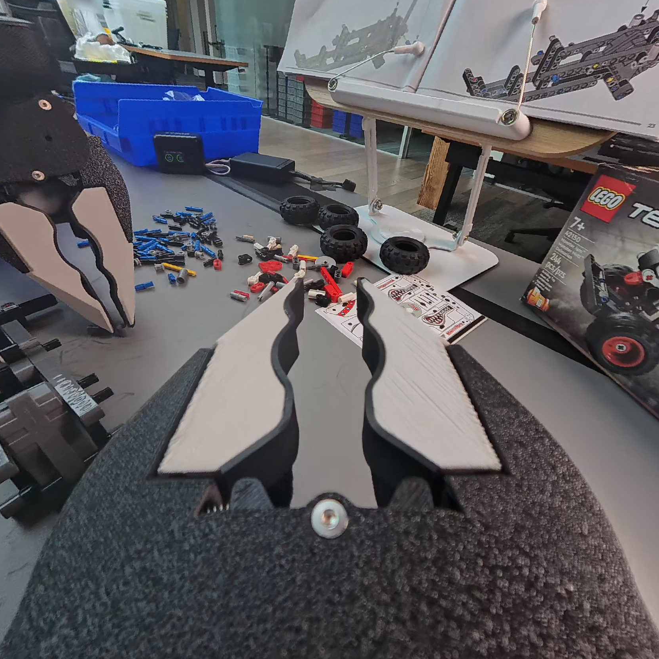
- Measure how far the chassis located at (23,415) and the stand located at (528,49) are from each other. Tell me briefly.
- Approximately 15.7 inches.
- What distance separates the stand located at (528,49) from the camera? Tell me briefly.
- 9.4 inches or so.
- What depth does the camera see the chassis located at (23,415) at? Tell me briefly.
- 5.6 inches from the camera.
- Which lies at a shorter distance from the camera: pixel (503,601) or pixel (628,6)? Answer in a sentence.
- Pixel (503,601) is the nearer one.
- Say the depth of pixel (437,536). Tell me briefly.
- About 2.0 inches from the camera.
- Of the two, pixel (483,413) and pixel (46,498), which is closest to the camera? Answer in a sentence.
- Pixel (483,413) is closer.
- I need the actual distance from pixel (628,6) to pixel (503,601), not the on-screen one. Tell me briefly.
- About 14.4 inches, straight-line.
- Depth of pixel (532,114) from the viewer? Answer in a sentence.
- I'd say 9.7 inches.
